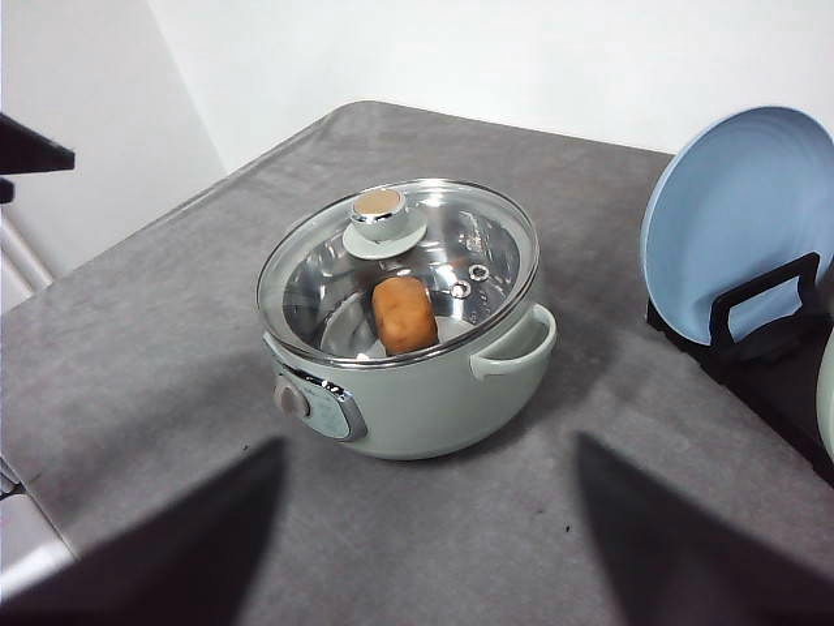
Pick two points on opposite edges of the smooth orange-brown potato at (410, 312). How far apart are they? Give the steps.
True span ≈ 4.9 cm
Opposite edges: (375, 321), (430, 307)
Apparent span = √((430 - 375)² + (321 - 307)²) = 57 px
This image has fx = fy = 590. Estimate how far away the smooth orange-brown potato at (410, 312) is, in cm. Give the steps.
Depth = focal length × true span / apparent span = 590 × 4.9 / 57 = 50.7 cm
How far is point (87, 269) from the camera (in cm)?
84.2
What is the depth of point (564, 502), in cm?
45.2
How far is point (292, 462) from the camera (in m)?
0.530
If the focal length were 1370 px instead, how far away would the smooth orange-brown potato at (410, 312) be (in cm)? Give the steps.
Depth = focal length × true span / apparent span = 1370 × 4.9 / 57 = 117.8 cm
